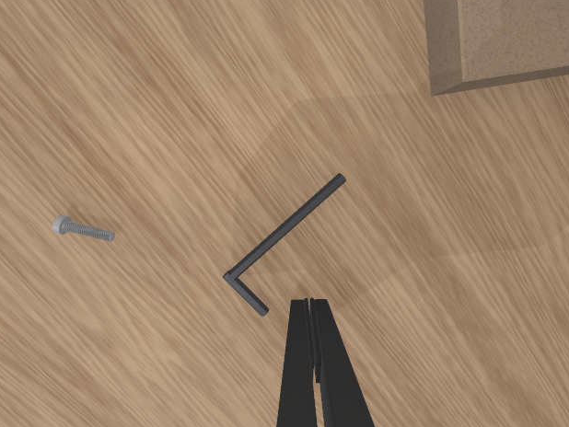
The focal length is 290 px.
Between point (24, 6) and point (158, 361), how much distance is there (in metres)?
0.152

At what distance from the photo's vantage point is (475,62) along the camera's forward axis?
103 mm

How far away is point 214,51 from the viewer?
11.5 cm

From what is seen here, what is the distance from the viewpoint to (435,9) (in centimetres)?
11.2

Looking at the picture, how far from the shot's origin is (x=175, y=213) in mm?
123

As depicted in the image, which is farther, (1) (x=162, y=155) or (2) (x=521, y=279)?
(2) (x=521, y=279)

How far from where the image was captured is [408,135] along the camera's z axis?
0.126 metres

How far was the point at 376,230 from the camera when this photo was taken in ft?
0.431

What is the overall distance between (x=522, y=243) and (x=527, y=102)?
0.065 metres

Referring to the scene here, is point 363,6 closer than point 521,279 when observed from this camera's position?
Yes

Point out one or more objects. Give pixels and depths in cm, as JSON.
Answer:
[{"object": "bolt", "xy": [82, 229], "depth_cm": 11.5}, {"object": "hex key", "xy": [273, 239], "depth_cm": 12.4}]

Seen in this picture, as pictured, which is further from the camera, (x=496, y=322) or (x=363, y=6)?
(x=496, y=322)

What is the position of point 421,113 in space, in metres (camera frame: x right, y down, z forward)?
(0.059, -0.043, 0.125)

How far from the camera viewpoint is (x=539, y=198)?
0.136 m

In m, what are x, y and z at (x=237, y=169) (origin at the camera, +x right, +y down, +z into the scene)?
(-0.020, -0.019, 0.122)

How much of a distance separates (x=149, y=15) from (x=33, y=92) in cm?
5.4

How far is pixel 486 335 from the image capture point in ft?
0.472

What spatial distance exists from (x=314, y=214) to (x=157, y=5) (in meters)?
0.103
